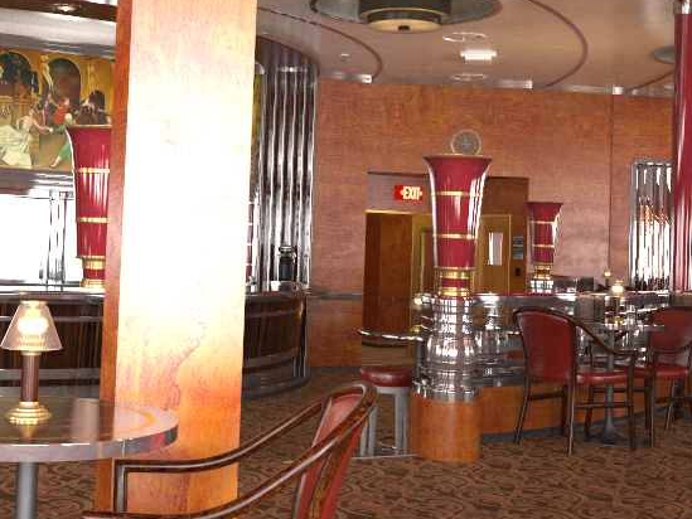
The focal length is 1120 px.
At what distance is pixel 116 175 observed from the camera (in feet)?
9.84

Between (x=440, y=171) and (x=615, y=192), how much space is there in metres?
8.75

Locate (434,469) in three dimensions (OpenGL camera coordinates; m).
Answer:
(0.44, -1.06, -5.79)

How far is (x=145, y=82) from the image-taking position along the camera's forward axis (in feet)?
9.46

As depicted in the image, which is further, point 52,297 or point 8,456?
point 52,297

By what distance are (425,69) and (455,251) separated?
7.34 metres

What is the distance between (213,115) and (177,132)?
0.11m

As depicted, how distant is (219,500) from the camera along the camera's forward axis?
2.99 metres

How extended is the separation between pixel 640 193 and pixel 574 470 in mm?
9172

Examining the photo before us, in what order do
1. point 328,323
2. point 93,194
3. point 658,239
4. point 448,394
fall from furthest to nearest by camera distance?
point 658,239
point 328,323
point 448,394
point 93,194

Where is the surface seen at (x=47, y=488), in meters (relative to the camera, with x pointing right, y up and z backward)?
(-1.31, -1.01, -4.89)

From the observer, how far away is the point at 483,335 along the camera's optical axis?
6.75 m

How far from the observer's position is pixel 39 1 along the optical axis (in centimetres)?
948

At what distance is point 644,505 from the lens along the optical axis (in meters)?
5.21

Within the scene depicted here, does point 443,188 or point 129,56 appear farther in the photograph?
point 443,188

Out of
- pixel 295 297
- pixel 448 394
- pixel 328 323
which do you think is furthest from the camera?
pixel 328 323

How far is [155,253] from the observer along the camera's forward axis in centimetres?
291

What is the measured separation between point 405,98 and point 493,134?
1.17m

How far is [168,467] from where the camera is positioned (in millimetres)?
2703

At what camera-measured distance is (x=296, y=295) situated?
439 inches

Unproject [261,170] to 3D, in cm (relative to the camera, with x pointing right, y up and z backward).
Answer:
(-102, 107, -1336)

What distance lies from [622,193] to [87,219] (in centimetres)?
1034

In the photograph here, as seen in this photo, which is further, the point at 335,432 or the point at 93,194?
the point at 93,194
